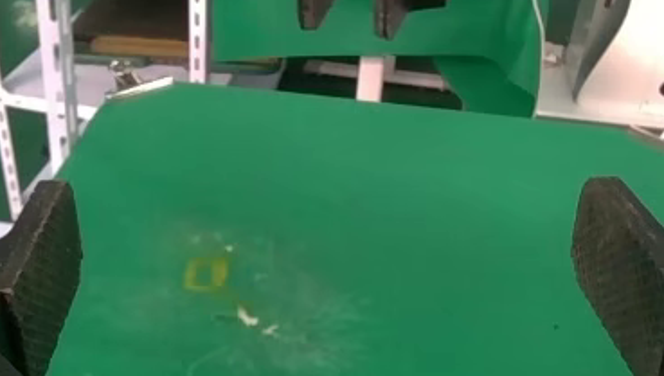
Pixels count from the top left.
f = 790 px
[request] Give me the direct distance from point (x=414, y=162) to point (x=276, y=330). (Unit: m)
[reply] 0.238 meters
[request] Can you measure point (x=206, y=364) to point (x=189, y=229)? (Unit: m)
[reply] 0.132 meters
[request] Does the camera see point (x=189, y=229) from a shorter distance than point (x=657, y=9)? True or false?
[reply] True
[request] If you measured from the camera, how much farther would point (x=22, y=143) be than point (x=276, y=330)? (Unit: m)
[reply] 1.352 meters
